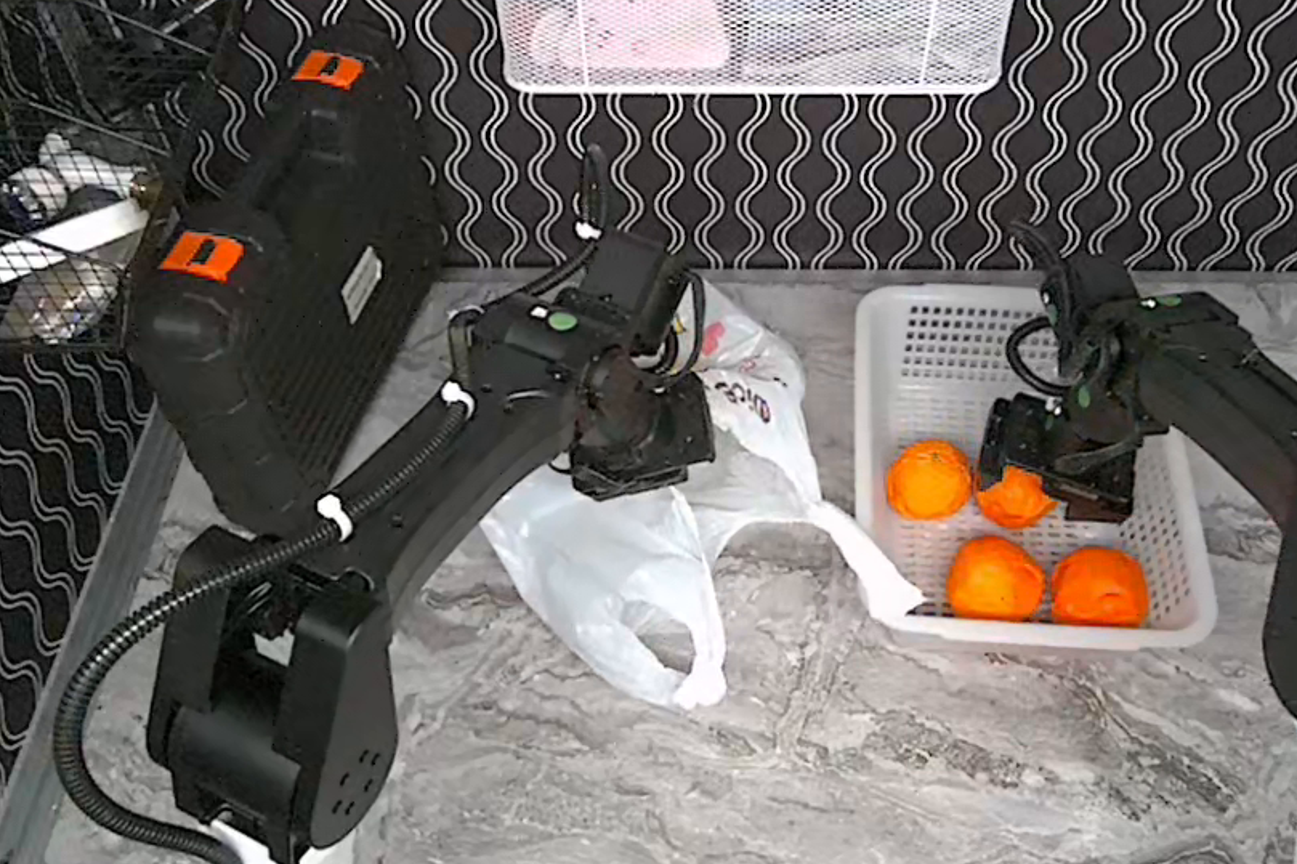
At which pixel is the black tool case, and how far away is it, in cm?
(271, 327), 89.8 cm
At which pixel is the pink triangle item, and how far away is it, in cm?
(654, 7), 88.0 cm
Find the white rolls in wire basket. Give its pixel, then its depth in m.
(76, 215), 0.764 m
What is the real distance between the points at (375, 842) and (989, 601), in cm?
49.4
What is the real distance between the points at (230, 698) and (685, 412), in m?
0.37
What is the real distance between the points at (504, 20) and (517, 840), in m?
0.61
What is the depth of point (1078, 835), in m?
0.88
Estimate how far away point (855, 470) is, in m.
0.95
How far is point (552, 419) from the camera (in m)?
0.63
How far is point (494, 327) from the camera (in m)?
0.65
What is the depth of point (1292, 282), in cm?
124.7
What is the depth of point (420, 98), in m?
1.11
